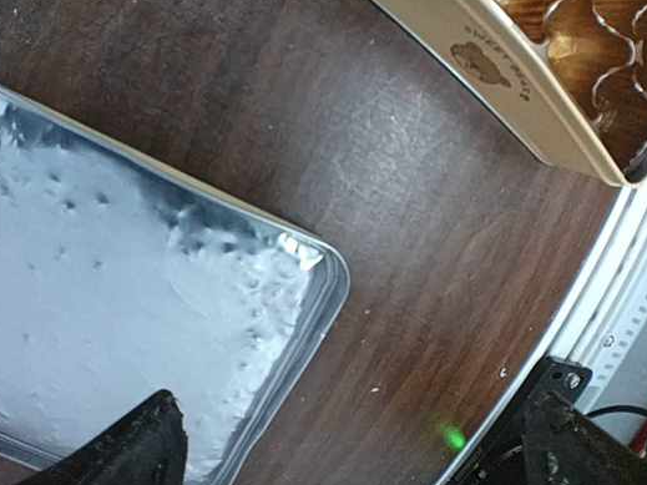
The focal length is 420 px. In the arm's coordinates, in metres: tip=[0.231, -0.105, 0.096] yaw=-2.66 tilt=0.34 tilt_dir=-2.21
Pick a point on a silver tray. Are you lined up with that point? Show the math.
Silver tray: pixel (106, 279)
Going straight down, the gripper lands at: (292, 275)
Gap right in the picture ≈ -0.079 m
Gap up in the picture ≈ 0.005 m
Picture right, in the arm's axes = (cos(yaw), sin(yaw)) = (cos(-2.66), sin(-2.66)) = (-0.886, -0.463)
Picture up, in the arm's axes = (-sin(yaw), cos(yaw)) = (0.463, -0.886)
Move = gap right * picture right + gap up * picture up = -0.079 * (-0.886, -0.463) + 0.005 * (0.463, -0.886) = (0.072, 0.032) m
Goal = tip + move = (0.231, -0.105) + (0.072, 0.032) = (0.303, -0.073) m
Distance to move = sqrt(0.072^2 + 0.032^2) = 0.079 m
Lined up (within 0.02 m)? 0.079 >= 0.02, so no
